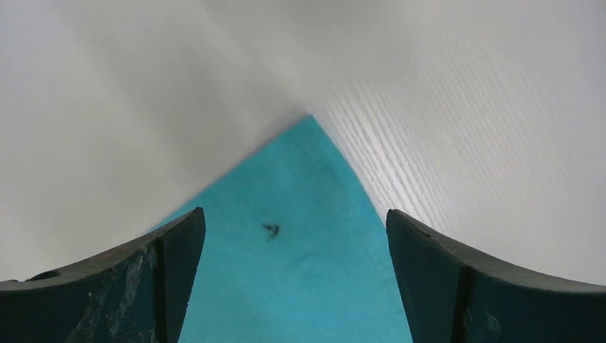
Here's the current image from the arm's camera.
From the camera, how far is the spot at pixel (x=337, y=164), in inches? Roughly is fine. around 8 inches
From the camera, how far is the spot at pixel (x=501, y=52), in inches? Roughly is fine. around 8 inches
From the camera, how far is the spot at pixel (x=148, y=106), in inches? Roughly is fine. around 8 inches
